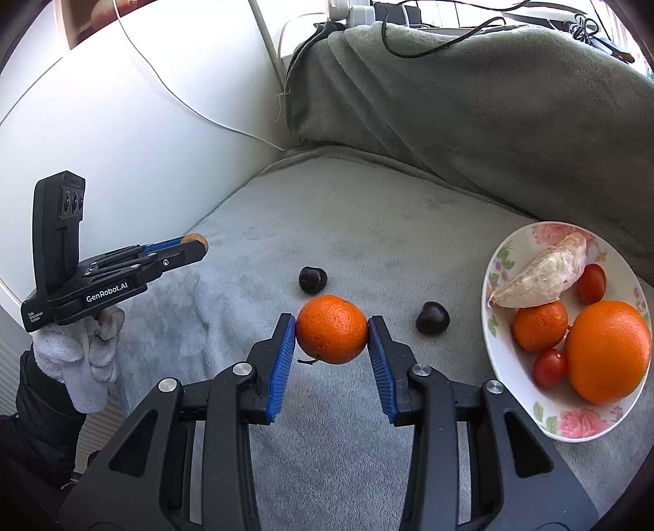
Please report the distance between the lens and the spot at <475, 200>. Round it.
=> 0.24m
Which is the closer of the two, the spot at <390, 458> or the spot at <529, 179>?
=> the spot at <390, 458>
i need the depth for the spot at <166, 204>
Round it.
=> 0.33m
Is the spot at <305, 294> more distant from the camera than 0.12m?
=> yep
